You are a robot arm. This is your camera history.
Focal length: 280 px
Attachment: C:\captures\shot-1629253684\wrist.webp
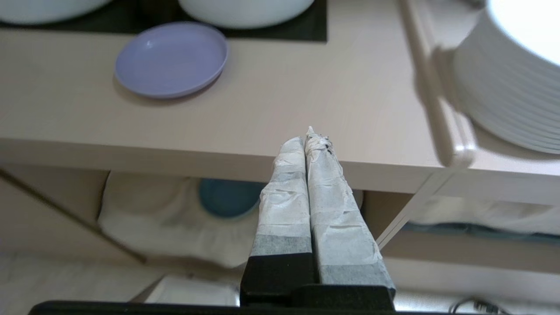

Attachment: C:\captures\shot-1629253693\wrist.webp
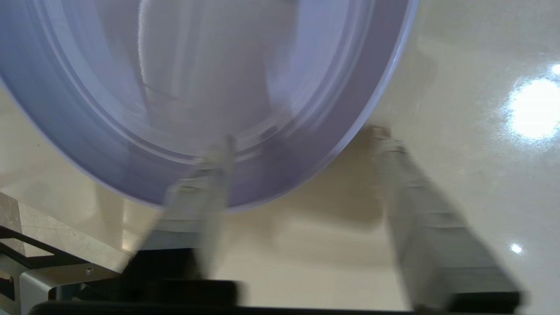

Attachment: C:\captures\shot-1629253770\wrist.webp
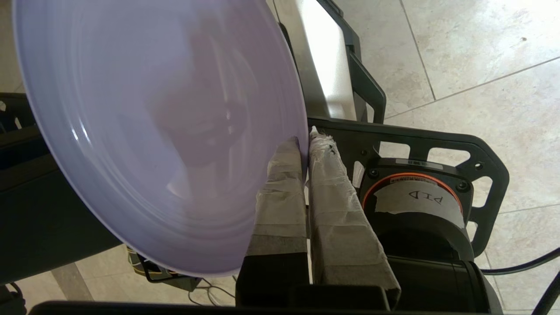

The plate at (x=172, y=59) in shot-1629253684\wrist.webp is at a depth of 498 mm.
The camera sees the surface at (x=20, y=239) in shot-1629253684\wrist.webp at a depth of 1015 mm.
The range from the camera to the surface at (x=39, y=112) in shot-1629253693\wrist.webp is 135 mm.
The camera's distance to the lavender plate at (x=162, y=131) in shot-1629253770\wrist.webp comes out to 213 mm.
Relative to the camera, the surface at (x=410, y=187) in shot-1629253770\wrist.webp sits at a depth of 240 mm.
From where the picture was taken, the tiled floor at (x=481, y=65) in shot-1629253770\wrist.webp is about 583 mm away.
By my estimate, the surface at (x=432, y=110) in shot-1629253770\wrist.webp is 656 mm from the camera.
